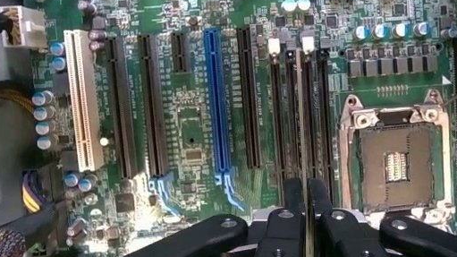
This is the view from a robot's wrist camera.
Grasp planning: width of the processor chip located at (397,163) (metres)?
0.048 metres

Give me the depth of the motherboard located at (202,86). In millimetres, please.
231 millimetres

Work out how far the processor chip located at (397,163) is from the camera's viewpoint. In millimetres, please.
240 millimetres

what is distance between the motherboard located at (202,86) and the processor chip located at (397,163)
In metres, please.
0.142 metres

